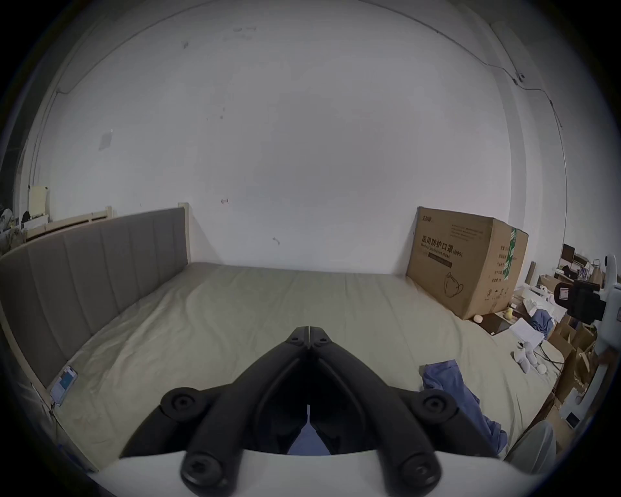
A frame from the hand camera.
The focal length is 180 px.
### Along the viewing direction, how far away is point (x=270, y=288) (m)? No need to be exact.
It's roughly 0.85 m from the lens.

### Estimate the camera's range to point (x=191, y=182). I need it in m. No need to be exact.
Point (x=191, y=182) sits about 0.95 m away.

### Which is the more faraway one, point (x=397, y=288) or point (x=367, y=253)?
Point (x=367, y=253) is the farther one.

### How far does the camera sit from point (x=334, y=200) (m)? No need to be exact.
Maybe 1.07 m.

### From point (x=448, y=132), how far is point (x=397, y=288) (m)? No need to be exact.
Looks like 1.26 m.

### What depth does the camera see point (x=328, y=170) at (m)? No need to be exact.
I'd estimate 1.02 m.

